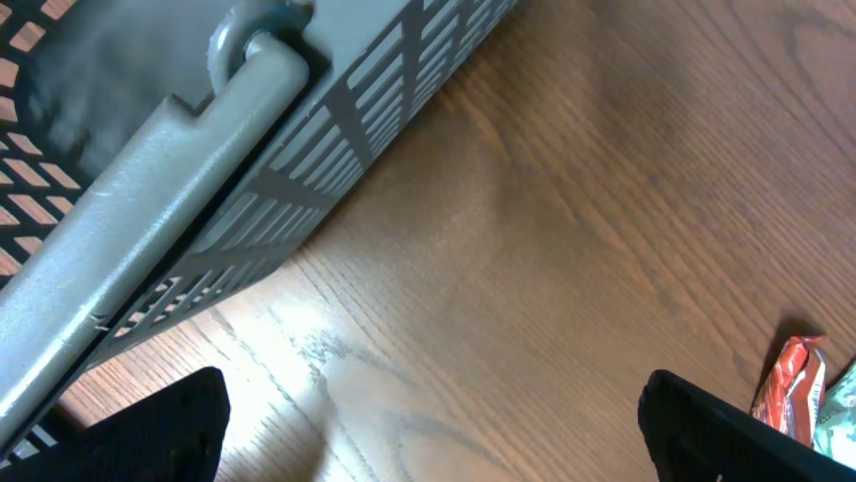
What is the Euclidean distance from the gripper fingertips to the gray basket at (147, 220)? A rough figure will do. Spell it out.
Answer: Eight centimetres
